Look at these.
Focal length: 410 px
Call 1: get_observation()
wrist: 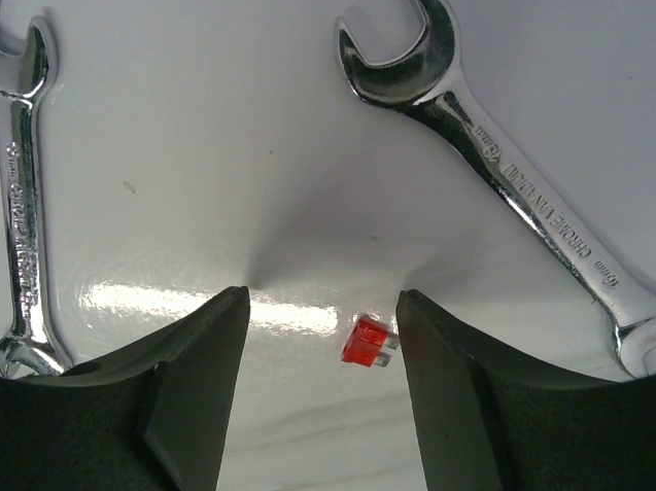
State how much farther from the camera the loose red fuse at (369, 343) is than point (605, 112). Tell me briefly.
Around 4.0 cm, I think.

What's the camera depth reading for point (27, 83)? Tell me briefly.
Its depth is about 13.1 cm.

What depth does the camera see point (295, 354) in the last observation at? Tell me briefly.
It's about 16.7 cm away.

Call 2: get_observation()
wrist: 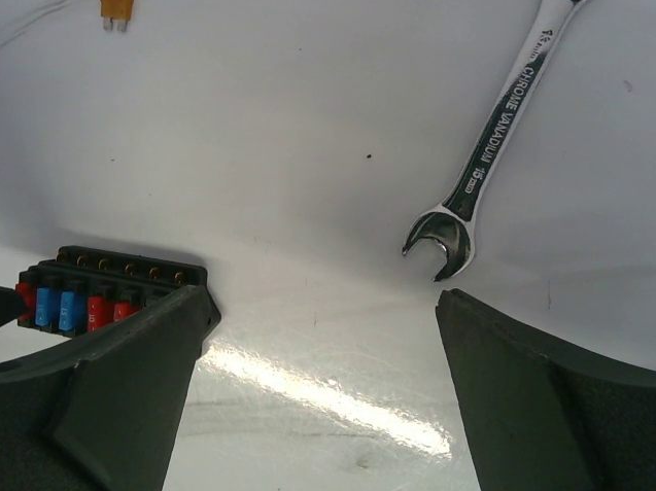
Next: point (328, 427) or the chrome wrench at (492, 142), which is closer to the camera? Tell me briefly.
The nearer one is the chrome wrench at (492, 142).

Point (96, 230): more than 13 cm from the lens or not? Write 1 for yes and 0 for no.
1

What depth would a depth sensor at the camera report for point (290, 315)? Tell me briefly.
20.9 cm.

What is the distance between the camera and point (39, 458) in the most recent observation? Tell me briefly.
It's roughly 6.5 cm from the lens.

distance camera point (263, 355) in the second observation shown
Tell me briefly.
I'd estimate 21.5 cm.

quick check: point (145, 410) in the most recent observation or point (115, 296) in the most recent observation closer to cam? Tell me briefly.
That's point (145, 410) in the most recent observation.

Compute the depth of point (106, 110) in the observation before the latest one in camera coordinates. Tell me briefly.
Somewhere near 13.5 cm.

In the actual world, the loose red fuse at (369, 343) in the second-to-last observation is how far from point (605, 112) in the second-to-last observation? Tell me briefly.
Straight line: 11.1 cm.

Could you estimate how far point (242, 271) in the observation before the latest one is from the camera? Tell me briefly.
Point (242, 271) in the observation before the latest one sits about 15.4 cm away.

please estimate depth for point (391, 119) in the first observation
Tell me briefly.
Point (391, 119) in the first observation sits about 12.7 cm away.

